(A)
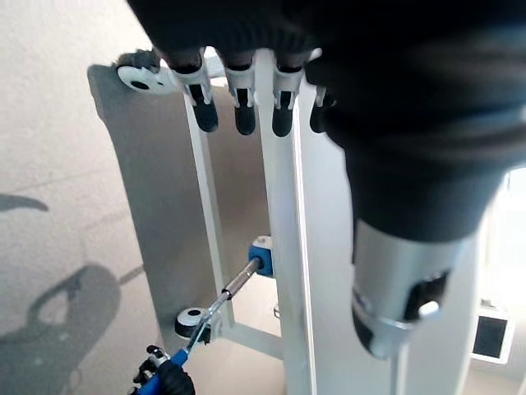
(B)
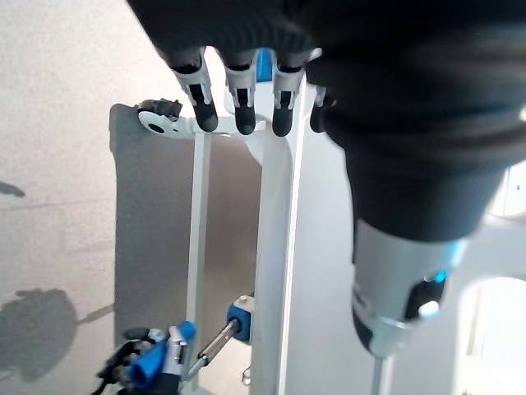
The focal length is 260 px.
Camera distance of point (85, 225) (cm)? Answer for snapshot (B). 57.2 cm.
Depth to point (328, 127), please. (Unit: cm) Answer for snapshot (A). 7.0 cm.
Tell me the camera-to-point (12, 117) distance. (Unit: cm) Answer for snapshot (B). 44.2 cm.
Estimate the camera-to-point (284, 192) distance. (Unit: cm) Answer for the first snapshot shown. 35.4 cm.
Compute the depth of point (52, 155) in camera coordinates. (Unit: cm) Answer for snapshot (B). 50.2 cm.
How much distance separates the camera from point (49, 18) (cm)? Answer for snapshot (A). 46.9 cm.
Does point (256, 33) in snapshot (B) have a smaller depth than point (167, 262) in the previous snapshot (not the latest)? Yes.
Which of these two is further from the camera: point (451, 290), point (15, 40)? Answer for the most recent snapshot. Point (15, 40).
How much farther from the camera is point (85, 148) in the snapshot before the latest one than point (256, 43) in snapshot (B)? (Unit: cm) 48.4 cm.
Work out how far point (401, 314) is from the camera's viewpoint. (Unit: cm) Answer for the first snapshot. 7.3 cm.
